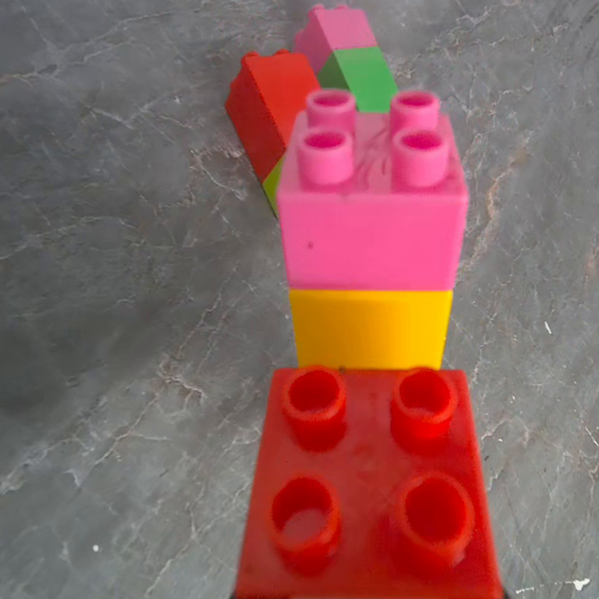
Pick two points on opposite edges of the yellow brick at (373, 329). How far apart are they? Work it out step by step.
True span ≈ 3.1 cm
Endpoints: (294, 328), (446, 330)
Apparent span = √((446 - 294)² + (330 - 328)²) = 152 px
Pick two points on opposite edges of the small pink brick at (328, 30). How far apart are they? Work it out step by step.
True span ≈ 2.2 cm
Endpoints: (317, 4), (337, 49)
Apparent span = √((337 - 317)² + (49 - 4)²) = 49 px
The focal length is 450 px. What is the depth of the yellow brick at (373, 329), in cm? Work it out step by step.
Distance = focal length × true span / apparent span = 450 × 3.1 / 152 = 9.2 cm
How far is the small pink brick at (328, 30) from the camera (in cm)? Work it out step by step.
Distance = focal length × true span / apparent span = 450 × 2.2 / 49 = 20.2 cm
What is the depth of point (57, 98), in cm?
17.6
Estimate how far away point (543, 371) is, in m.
0.303
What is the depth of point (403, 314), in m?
0.089
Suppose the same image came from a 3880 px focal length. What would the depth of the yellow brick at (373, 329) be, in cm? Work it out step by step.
Distance = focal length × true span / apparent span = 3880 × 3.1 / 152 = 79.1 cm
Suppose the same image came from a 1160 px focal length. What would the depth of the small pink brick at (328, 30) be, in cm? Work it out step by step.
Distance = focal length × true span / apparent span = 1160 × 2.2 / 49 = 52.1 cm
